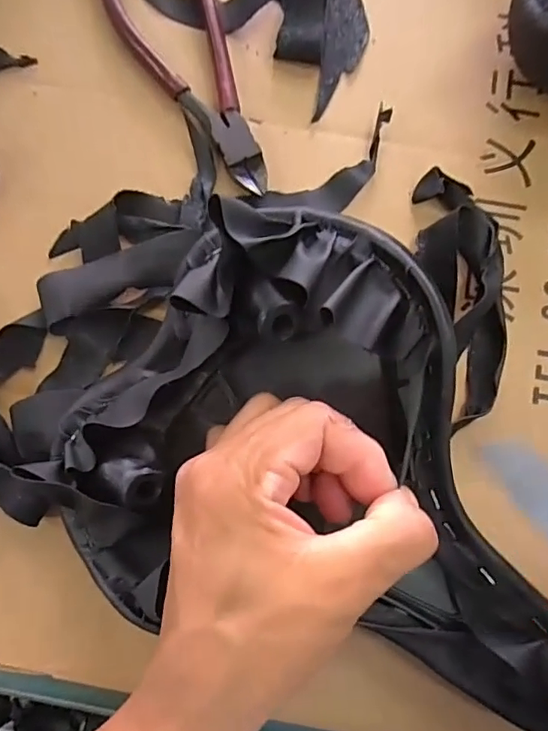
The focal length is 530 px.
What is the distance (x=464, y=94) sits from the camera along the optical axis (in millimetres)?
317

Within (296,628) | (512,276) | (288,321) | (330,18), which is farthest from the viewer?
(330,18)

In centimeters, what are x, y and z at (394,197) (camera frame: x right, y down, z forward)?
(6.2, -8.6, 29.9)

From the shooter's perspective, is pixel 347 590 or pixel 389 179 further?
pixel 389 179

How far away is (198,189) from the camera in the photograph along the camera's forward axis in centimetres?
28.6

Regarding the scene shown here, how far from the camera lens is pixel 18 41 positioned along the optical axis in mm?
308

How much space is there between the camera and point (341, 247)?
205 mm

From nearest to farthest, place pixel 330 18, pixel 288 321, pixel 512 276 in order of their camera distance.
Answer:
pixel 288 321 → pixel 512 276 → pixel 330 18

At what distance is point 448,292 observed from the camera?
27.9 cm

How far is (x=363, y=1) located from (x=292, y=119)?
0.08 meters

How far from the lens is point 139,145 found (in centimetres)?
30.4

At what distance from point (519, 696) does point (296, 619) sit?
0.13 metres

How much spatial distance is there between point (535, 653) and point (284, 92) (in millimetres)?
296

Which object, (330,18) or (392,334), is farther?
(330,18)

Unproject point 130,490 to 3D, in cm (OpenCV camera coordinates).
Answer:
(-5.3, 4.7, 18.8)

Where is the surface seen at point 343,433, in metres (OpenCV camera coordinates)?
(0.022, 0.023, 0.172)

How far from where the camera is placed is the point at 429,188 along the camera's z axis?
0.949 feet

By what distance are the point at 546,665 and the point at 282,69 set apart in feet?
1.03

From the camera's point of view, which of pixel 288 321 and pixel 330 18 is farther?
pixel 330 18

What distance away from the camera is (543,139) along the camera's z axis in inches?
12.35

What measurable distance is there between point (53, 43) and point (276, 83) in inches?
4.90

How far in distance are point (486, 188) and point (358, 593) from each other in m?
0.24

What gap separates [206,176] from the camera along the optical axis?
0.29 metres
